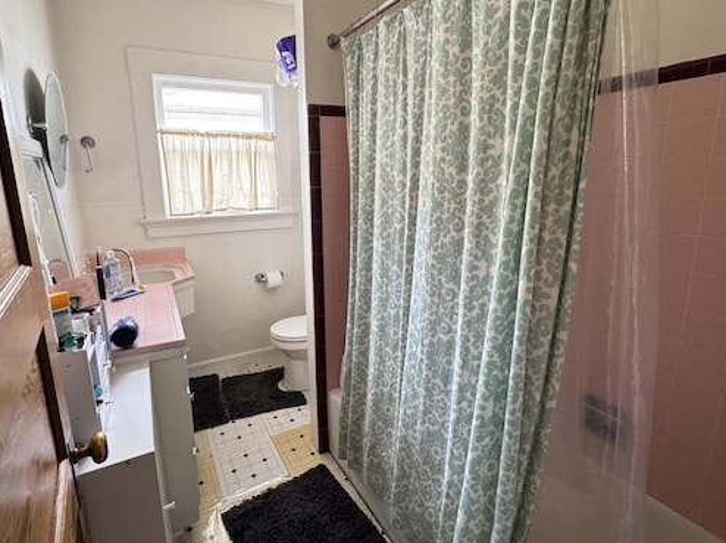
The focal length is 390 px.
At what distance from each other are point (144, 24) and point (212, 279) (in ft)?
5.14

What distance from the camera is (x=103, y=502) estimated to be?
87 centimetres

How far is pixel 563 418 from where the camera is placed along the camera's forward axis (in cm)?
102

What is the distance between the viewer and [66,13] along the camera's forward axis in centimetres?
185

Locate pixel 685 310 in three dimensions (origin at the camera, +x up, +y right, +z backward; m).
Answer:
(-0.11, 0.97, -1.24)

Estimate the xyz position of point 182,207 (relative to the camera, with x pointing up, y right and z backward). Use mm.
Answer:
(419, -1168, -2397)

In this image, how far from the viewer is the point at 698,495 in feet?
4.26

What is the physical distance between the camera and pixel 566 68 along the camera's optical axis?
74 cm

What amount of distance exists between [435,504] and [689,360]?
0.89 meters

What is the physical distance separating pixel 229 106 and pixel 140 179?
0.75 meters

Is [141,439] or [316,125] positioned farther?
[316,125]

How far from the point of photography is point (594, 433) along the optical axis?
0.97 metres

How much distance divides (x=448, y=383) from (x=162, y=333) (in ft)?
3.29

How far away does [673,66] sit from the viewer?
1.15 meters

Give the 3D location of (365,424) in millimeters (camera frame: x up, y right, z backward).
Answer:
(-598, 1, -1569)

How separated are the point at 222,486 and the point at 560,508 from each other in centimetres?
134

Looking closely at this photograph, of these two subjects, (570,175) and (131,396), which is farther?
(131,396)

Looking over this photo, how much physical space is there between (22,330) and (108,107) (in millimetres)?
2125

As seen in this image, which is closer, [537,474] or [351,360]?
[537,474]

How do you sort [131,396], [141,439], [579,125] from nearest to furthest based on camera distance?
1. [579,125]
2. [141,439]
3. [131,396]

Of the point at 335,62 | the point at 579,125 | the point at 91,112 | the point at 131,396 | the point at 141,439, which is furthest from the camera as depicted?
the point at 91,112

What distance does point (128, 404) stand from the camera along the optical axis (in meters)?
1.07

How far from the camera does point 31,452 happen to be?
465mm
